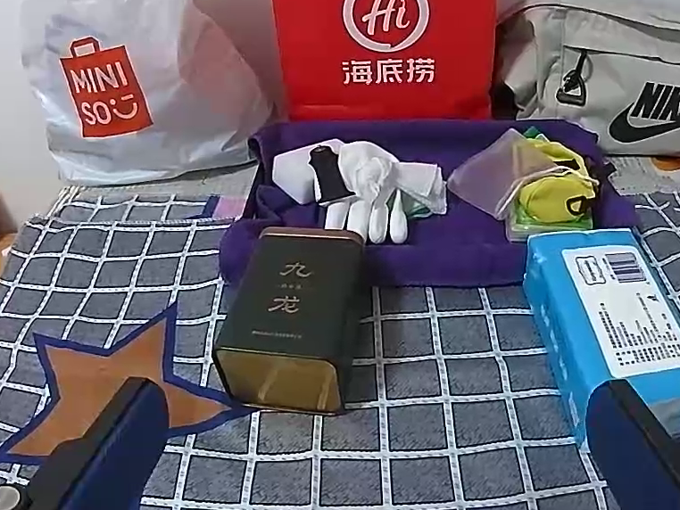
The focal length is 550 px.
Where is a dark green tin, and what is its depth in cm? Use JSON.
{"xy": [294, 319], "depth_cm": 33.5}
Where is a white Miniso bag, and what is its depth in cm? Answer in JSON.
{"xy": [120, 43], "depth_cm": 43.6}
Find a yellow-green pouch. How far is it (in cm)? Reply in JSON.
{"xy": [552, 185], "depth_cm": 44.7}
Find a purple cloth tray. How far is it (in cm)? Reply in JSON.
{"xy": [441, 261], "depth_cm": 42.6}
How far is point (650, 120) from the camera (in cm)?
56.2
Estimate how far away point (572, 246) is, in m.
0.39
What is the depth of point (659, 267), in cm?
45.0
